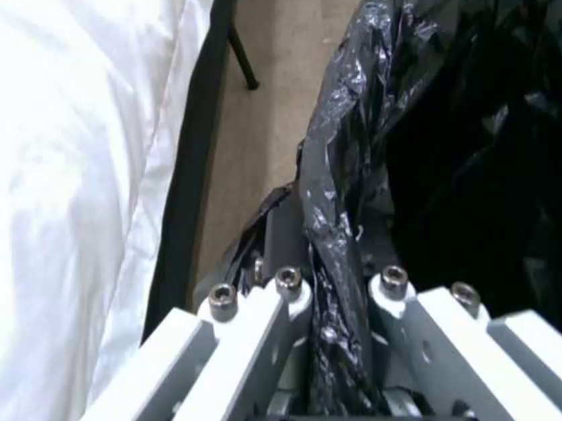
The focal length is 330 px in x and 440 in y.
Input: Estimate depth: the liner at 340,282. Answer in a sentence.
Output: The image puts the liner at 340,282 at a depth of 8.8 cm.
Input: Estimate depth: the point at 141,205. Answer in a sentence.
Output: The image puts the point at 141,205 at a depth of 33.9 cm.
Input: Estimate depth: the point at 319,135. Answer in a sentence.
Output: The image puts the point at 319,135 at a depth of 10.8 cm.
Input: Estimate depth: the point at 558,391. Answer in a sentence.
Output: The image puts the point at 558,391 at a depth of 6.3 cm.
Input: Estimate depth: the point at 394,41. Answer in a sentence.
Output: The image puts the point at 394,41 at a depth of 12.1 cm.
Input: Estimate depth: the point at 59,407. Answer in a sentence.
Output: The image puts the point at 59,407 at a depth of 23.5 cm.
Input: i need the depth for the point at 342,122
Answer in a sentence.
Output: The point at 342,122 appears at a camera distance of 10.8 cm.
Input: How far away does the point at 548,45 sit from the point where this was shot? Answer in a sentence.
Output: Along the camera's viewing axis, the point at 548,45 is 14.9 cm out.
